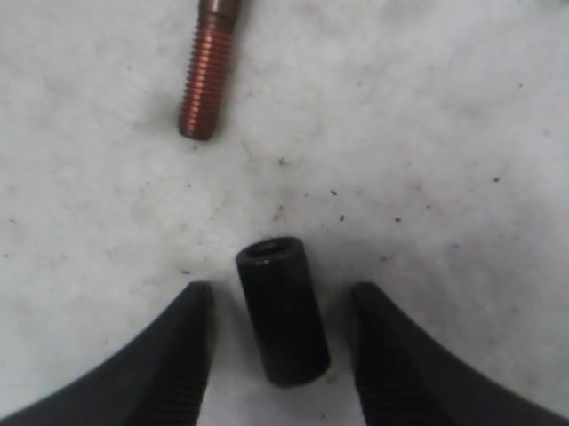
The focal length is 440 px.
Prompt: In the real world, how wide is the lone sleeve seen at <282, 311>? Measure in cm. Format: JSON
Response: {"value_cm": 1.7}

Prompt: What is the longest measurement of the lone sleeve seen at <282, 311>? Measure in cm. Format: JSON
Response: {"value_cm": 3.8}

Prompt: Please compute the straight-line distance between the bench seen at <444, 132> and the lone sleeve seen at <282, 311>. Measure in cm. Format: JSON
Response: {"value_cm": 6.3}

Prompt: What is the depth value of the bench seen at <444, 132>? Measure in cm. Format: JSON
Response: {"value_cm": 11.6}

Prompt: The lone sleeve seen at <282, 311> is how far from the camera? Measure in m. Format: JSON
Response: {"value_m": 0.109}

